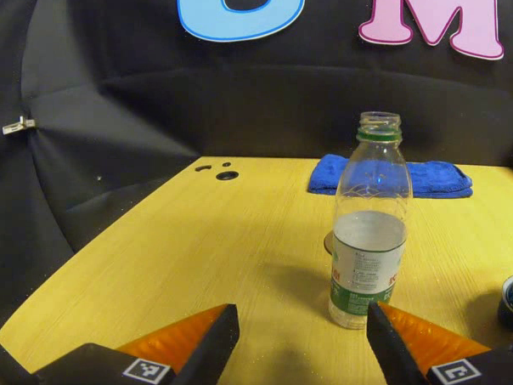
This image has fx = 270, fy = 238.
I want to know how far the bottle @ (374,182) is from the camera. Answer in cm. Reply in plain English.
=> From the lens, the bottle @ (374,182) is about 16.7 cm away.
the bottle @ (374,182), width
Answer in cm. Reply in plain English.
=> The bottle @ (374,182) has a width of 5.0 cm.
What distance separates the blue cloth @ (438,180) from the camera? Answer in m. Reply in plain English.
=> The blue cloth @ (438,180) has a depth from the camera of 0.480 m.
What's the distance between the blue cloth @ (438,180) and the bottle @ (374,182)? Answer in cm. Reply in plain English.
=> Between the blue cloth @ (438,180) and the bottle @ (374,182), the distance is 38.6 cm.
